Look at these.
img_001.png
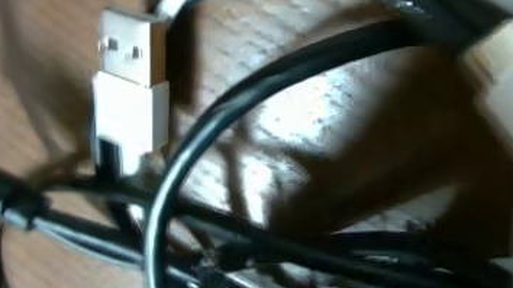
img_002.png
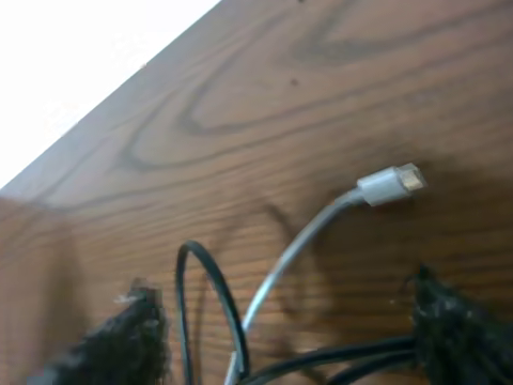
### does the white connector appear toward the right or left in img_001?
left

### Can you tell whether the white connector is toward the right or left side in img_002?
right

